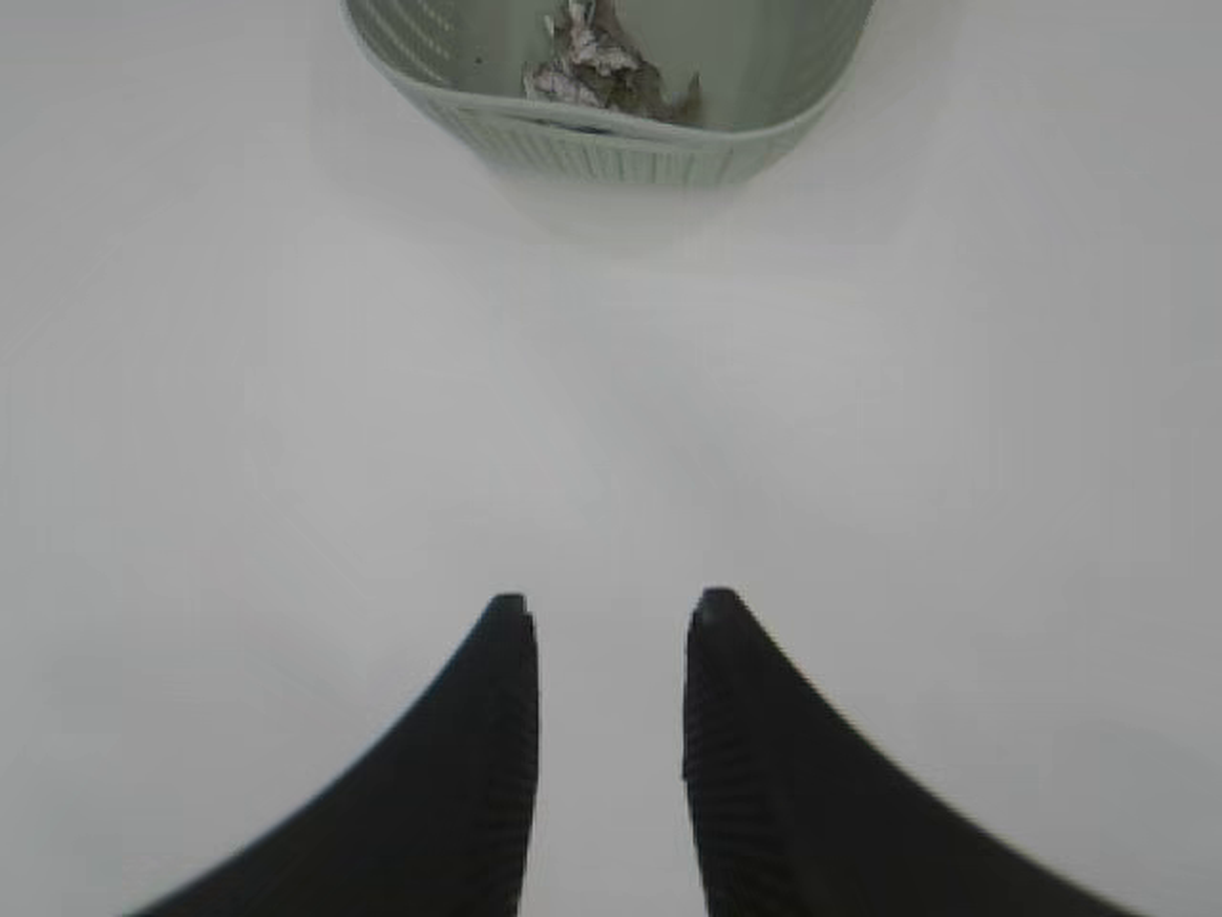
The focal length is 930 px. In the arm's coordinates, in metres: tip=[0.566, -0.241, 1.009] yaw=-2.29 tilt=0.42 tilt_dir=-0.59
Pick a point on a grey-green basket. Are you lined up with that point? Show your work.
Grey-green basket: pixel (629, 146)
Going straight down, the gripper lands at: (628, 485)
Offset right in the picture ≈ 0.001 m
Offset up in the picture ≈ 0.103 m
Picture right, in the arm's axes = (cos(yaw), sin(yaw)) = (cos(-2.29), sin(-2.29)) = (-0.659, -0.752)
Picture up, in the arm's axes = (-sin(yaw), cos(yaw)) = (0.752, -0.659)
Move = offset right × picture right + offset up × picture up = 0.001 × (-0.659, -0.752) + 0.103 × (0.752, -0.659) = (0.077, -0.069) m
Goal = tip + move = (0.566, -0.241) + (0.077, -0.069) = (0.643, -0.310) m
Distance to move = √(0.077² + (-0.069)²) = 0.103 m
Lined up (within 0.02 m)? 0.103 ≥ 0.02, so no
